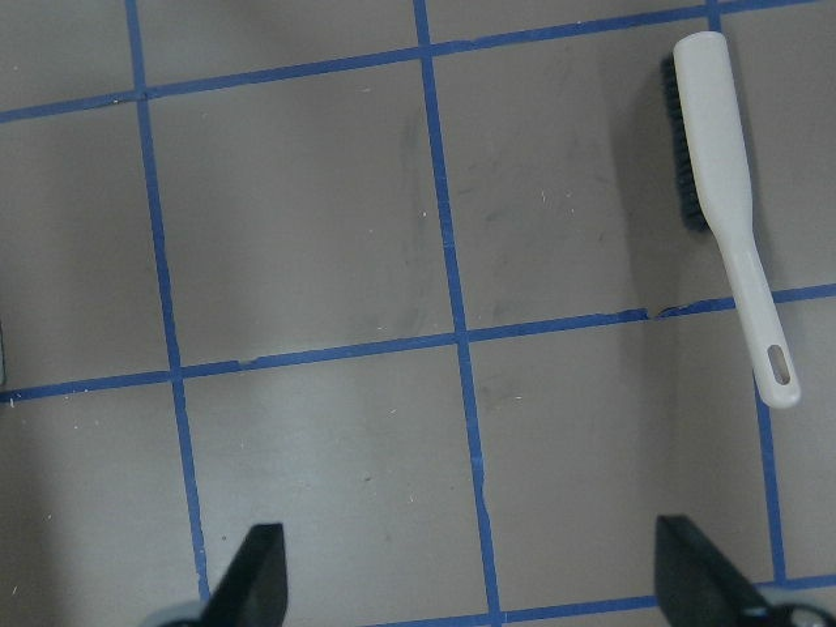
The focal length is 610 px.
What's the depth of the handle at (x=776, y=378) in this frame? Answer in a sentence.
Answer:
Its depth is about 16.1 inches.
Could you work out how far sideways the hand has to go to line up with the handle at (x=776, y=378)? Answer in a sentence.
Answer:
It's 8.9 inches right.
